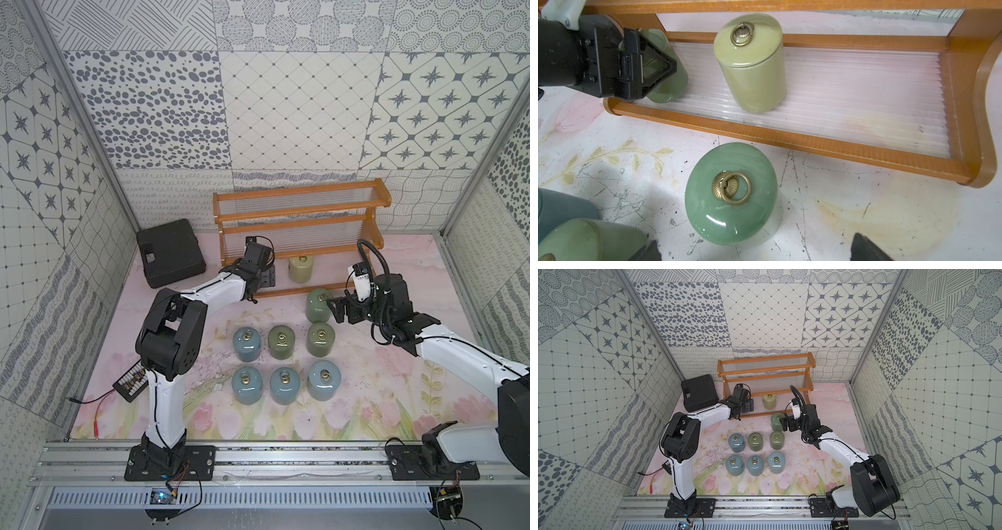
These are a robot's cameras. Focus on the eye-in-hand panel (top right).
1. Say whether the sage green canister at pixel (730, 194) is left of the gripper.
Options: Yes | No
Yes
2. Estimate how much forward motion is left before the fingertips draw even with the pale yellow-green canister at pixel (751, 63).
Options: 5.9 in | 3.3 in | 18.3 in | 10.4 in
5.9 in
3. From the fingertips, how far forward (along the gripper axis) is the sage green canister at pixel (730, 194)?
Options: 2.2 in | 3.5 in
2.2 in
